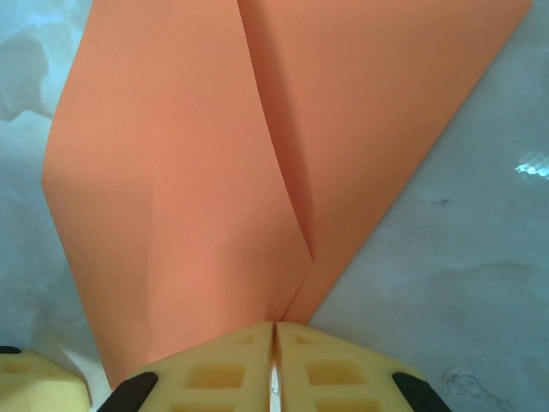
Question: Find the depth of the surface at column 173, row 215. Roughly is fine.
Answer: ~0.10 meters

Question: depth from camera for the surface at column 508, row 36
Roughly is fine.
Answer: ~0.06 meters

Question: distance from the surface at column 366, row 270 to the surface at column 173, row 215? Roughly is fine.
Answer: ~0.05 meters

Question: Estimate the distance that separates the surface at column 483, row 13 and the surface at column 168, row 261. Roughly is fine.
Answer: ~0.10 meters

